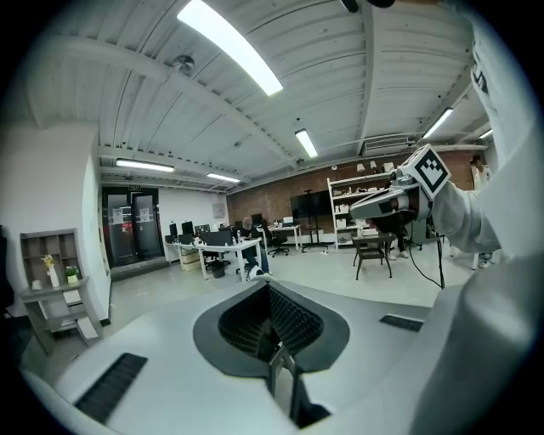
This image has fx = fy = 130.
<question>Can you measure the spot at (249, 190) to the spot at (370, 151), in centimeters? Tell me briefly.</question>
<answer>Straight line: 437 centimetres.</answer>
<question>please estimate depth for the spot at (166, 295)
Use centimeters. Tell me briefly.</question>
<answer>Estimated at 167 centimetres.</answer>
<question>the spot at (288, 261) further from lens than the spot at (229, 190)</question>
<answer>no</answer>
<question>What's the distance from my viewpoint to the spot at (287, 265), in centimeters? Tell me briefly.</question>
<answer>Close to 268 centimetres.</answer>
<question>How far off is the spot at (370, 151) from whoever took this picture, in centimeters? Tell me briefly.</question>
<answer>That's 274 centimetres.</answer>
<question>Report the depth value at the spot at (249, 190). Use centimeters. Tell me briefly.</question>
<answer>Roughly 515 centimetres.</answer>
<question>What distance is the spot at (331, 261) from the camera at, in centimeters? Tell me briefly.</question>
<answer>It's roughly 251 centimetres from the lens.</answer>
